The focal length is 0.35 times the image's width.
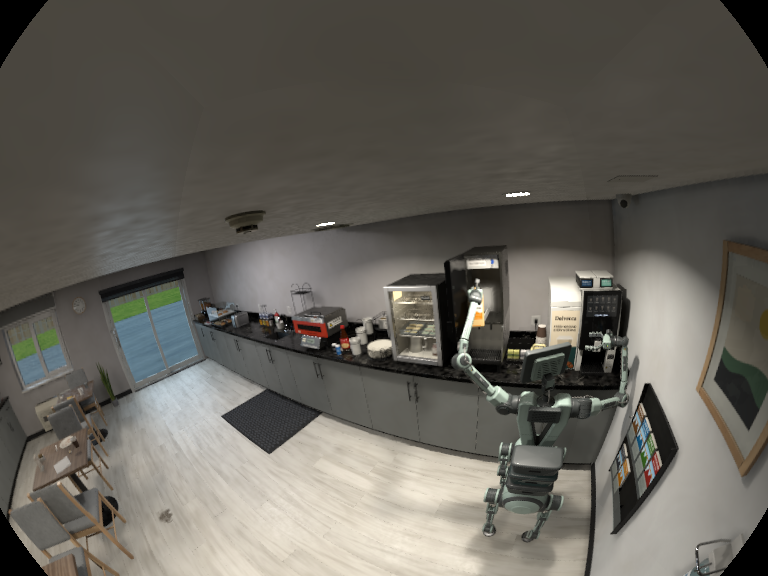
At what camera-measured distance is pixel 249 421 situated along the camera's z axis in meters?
2.745

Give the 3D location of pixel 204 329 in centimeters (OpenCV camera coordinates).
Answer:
(-347.4, 80.3, 431.5)

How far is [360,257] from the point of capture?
2.719 m

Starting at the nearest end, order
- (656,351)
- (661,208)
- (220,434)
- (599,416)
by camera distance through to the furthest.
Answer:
1. (661,208)
2. (656,351)
3. (599,416)
4. (220,434)

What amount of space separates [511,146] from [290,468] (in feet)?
9.106

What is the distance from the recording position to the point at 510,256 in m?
1.960

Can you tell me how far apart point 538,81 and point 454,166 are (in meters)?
0.344

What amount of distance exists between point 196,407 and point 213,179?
4194mm

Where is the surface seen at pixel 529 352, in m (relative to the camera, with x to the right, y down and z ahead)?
(0.658, 0.292, 1.060)

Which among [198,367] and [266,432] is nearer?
[266,432]

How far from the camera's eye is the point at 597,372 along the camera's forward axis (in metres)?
1.305

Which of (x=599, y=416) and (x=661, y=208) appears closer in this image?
(x=661, y=208)

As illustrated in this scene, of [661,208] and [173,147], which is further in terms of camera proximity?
[661,208]

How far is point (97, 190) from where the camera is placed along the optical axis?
156 mm

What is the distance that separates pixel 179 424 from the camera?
2.561 m

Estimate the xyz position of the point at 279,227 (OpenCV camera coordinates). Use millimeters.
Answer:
(-538, -312, 1279)

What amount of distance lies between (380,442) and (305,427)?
913 millimetres

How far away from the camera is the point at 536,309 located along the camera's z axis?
1940mm

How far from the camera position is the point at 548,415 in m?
1.006

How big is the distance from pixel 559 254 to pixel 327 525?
8.924 ft

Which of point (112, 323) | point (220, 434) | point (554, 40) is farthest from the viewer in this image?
point (112, 323)

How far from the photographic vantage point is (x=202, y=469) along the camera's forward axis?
6.102 ft

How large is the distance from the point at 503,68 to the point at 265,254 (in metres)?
3.904
